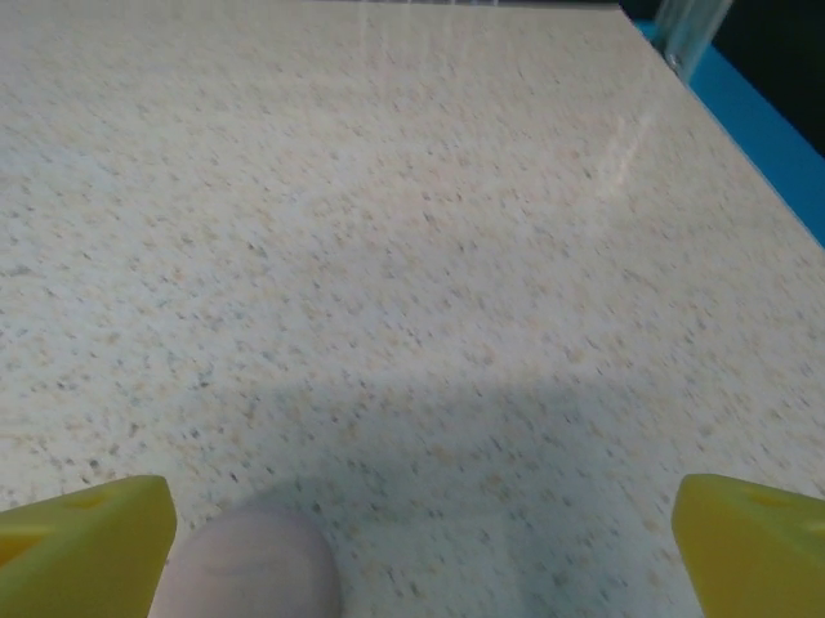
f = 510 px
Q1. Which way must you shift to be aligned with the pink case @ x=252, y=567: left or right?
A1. left

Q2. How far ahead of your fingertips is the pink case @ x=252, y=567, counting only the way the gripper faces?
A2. 2.4 centimeters

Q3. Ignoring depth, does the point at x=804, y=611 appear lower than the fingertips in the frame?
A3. yes

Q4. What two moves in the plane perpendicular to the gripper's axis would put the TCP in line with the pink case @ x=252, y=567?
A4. left by 4.6 centimeters, down by 5.0 centimeters

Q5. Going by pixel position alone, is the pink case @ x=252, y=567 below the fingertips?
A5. yes

